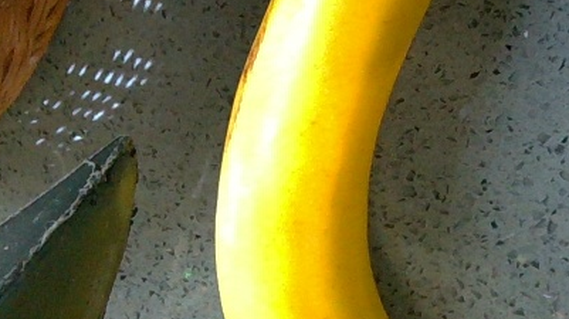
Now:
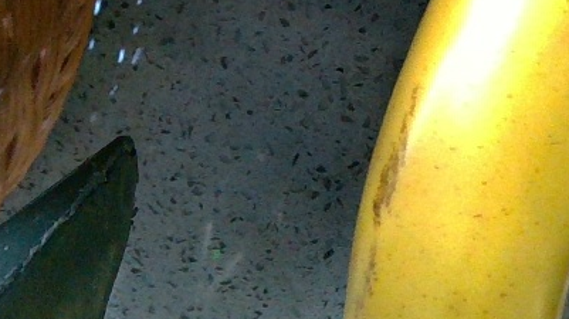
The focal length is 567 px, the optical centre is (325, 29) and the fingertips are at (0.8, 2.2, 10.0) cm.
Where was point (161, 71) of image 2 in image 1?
[119, 21]
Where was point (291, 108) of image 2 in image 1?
[207, 45]
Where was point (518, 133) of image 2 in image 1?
[324, 27]
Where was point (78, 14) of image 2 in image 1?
out of view
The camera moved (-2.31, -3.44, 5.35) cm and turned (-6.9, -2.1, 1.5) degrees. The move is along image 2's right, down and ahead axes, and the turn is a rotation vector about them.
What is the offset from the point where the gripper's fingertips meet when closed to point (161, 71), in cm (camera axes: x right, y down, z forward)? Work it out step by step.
Same point in image 1: (119, 21)
Lens distortion: small
Corrected for the turn = (119, 21) rotated by (6.9, 2.1, -1.5) degrees = (140, -42)
Parallax in y = -42 − 71 = -113 px
Pixels from centre = -42 − 29 = -71 px
Depth = (focal length × move down − pixels from centre × move ahead) / parallax = (567 × (-3.44) − (-71) × 5.35) / (-113) = (-1950.48 − (-379.85)) / (-113) = -1570.63 / (-113) = 13.9 cm
Right of the camera = (x − centre x) × depth / focal length = (161 − 325) × 13.9 / 567 = -4.0 cm
Down from the camera = (y − centre y) × depth / focal length = (71 − 29) × 13.9 / 567 = 1.0 cm
Offset = (right, down, depth) − fingertips = (-4.0, 1.0, 13.9) − (0.8, 2.2, 10.0) = (-4.8, -1.2, 3.9) cm
Between the fingers? no
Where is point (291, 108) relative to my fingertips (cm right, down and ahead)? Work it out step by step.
Same point in image 1: (207, 45)
Lens distortion: small
Corrected for the turn = (207, 45) rotated by (6.9, 2.1, -1.5) degrees = (228, -20)
Parallax in y = -20 − 108 = -128 px
Pixels from centre = -20 − 29 = -49 px
Depth = (focal length × move down − pixels from centre × move ahead) / parallax = (567 × (-3.44) − (-49) × 5.35) / (-128) = (-1950.48 − (-262.15)) / (-128) = -1688.33 / (-128) = 13.2 cm
Right of the camera = (x − centre x) × depth / focal length = (291 − 325) × 13.2 / 567 = -0.8 cm
Down from the camera = (y − centre y) × depth / focal length = (108 − 29) × 13.2 / 567 = 1.8 cm
Offset = (right, down, depth) − fingertips = (-0.8, 1.8, 13.2) − (0.8, 2.2, 10.0) = (-1.6, -0.4, 3.2) cm
Between the fingers? no
